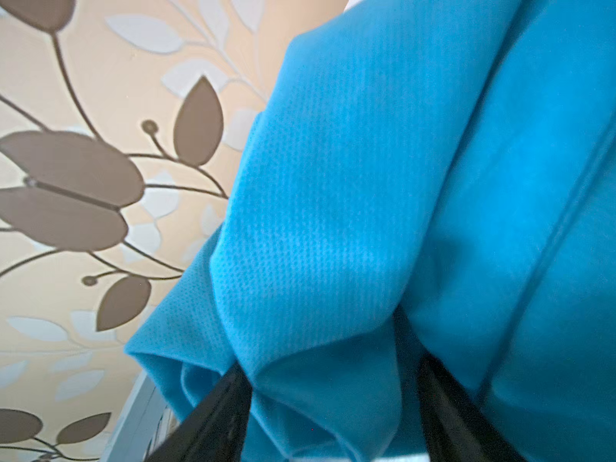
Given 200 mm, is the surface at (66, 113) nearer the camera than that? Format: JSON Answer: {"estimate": false}
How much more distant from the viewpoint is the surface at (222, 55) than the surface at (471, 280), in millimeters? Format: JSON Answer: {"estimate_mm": 269}
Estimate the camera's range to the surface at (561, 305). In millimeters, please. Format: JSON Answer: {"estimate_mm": 58}
